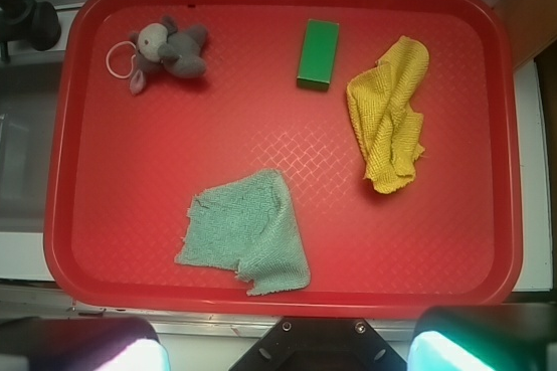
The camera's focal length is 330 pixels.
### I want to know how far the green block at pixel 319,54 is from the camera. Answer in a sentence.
The green block at pixel 319,54 sits about 0.296 m away.

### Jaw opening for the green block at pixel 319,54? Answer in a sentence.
That'd be about 0.031 m.

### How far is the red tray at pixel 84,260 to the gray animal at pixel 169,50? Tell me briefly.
Roughly 0.198 m in a straight line.

